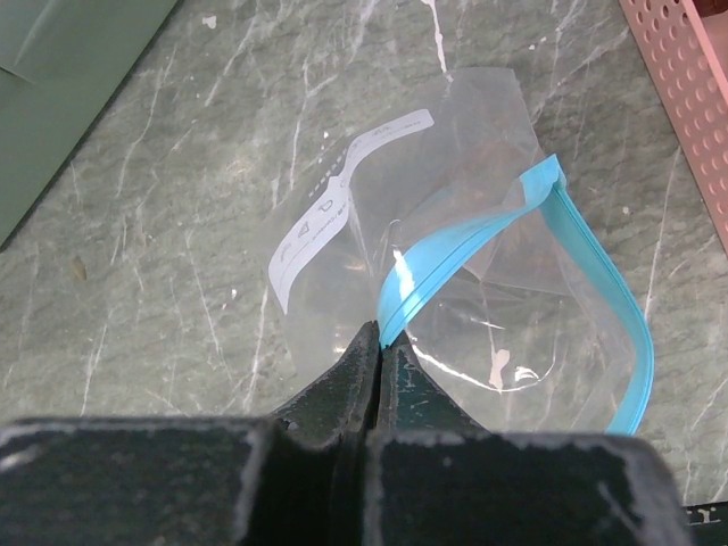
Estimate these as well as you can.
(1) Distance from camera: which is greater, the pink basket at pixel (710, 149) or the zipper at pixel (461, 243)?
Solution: The pink basket.
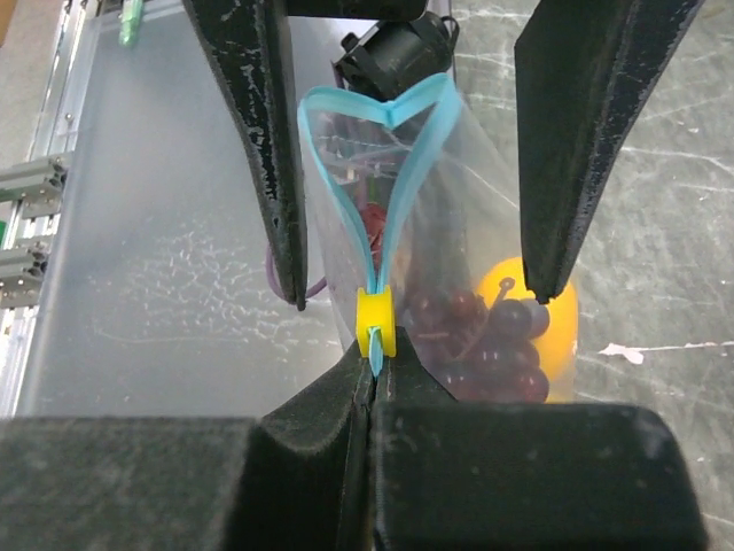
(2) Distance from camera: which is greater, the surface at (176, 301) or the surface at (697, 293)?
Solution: The surface at (176, 301).
